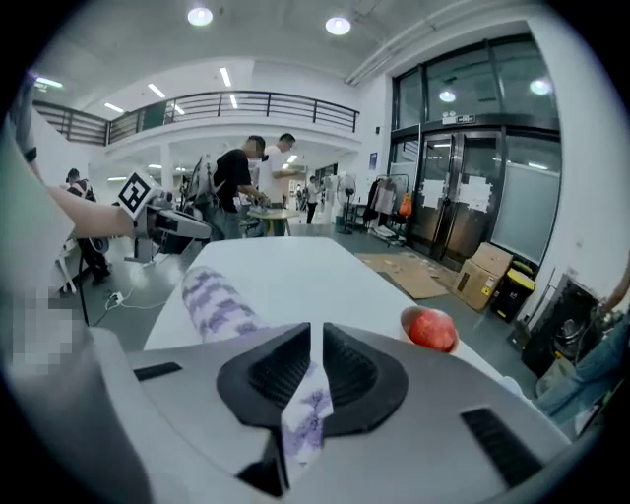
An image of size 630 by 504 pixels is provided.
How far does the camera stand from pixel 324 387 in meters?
0.18

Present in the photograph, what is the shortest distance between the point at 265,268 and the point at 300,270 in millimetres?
121

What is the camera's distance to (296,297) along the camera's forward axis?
0.37 metres

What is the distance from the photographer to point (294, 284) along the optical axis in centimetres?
42.1

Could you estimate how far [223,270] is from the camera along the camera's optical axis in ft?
1.47

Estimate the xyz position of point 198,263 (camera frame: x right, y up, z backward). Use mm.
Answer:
(-428, -42, -467)

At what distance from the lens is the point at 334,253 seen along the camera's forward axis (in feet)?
2.22

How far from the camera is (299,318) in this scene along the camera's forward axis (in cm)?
30.8

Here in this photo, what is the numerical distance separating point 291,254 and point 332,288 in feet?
0.87

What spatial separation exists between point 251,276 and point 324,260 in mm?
287

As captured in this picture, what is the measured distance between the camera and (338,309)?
13.62 inches

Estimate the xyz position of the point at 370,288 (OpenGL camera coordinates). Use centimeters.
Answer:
(17.4, -11.5, -43.9)

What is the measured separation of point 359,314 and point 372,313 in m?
0.04

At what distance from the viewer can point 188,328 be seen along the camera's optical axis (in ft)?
0.74

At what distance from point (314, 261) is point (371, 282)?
0.23m

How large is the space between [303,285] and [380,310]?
0.22 m

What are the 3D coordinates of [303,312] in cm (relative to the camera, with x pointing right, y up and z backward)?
(-2.5, -13.9, -32.7)

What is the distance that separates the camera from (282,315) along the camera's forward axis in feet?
1.01
